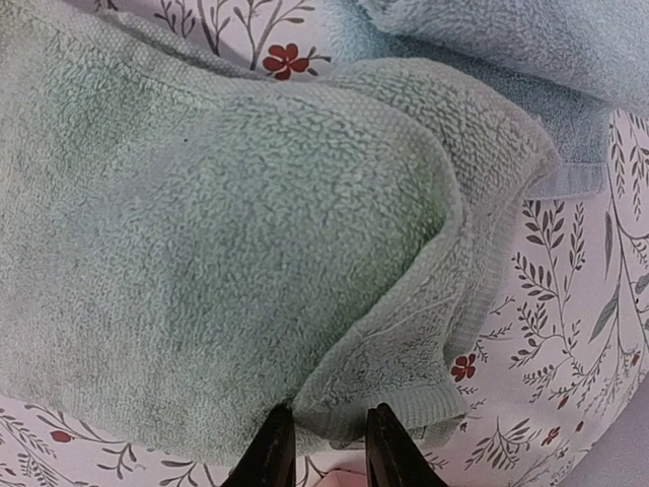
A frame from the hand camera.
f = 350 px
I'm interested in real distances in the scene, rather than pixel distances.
distance pixel (x=511, y=135) and pixel (x=57, y=206) 12.0 cm
I need to know: is pixel (x=224, y=66) over 4 cm from the camera? Yes
In this picture, how far from the camera is pixel (x=132, y=455)? 11.0 cm
Could you figure out which of pixel (x=515, y=171) and pixel (x=566, y=233) is farther away? Pixel (x=566, y=233)
How far is pixel (x=408, y=205) from me, looking through this camera? 6.7 cm
